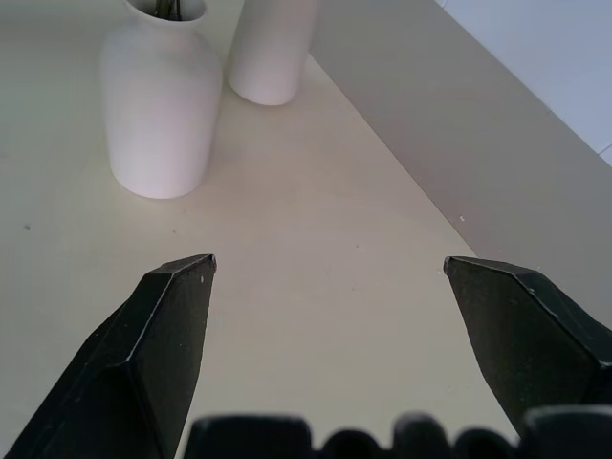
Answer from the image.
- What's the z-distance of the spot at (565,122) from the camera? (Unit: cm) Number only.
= 63.3
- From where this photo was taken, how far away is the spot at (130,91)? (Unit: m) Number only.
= 0.230
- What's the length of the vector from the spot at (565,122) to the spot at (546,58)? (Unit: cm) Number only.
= 11.2
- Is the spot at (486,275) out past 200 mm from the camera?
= no
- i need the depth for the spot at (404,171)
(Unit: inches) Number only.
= 18.1
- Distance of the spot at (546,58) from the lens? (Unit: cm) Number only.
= 62.4
